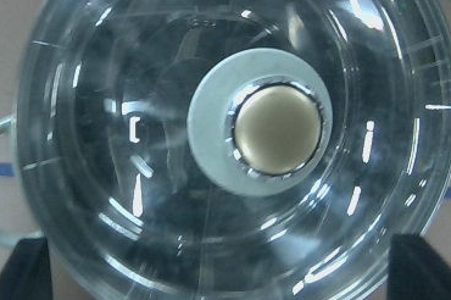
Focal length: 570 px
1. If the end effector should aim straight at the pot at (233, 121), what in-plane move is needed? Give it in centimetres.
right 1.0 and up 1.9
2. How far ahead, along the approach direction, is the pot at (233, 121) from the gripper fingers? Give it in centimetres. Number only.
8.7
